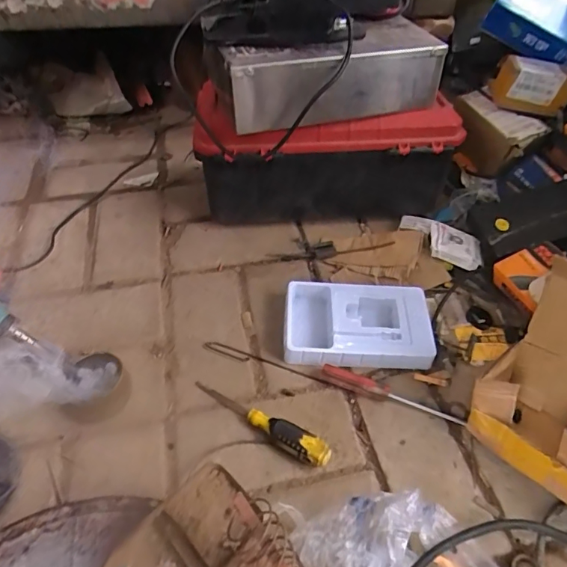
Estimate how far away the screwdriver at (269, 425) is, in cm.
48.9
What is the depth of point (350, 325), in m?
0.56
